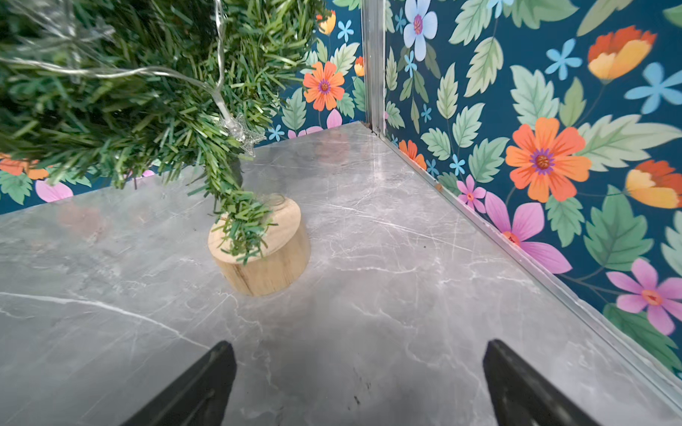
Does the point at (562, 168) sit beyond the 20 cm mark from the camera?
yes
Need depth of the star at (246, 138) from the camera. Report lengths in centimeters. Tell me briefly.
About 16.1 cm from the camera.
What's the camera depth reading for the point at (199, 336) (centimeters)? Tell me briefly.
Approximately 23.9 cm.
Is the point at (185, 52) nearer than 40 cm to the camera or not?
yes
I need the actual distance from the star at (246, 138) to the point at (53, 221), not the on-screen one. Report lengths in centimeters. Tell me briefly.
Estimated: 45.4 cm.
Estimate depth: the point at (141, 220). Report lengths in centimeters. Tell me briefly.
38.2 cm, roughly.
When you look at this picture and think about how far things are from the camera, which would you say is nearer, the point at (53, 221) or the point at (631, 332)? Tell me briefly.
Closer: the point at (631, 332)
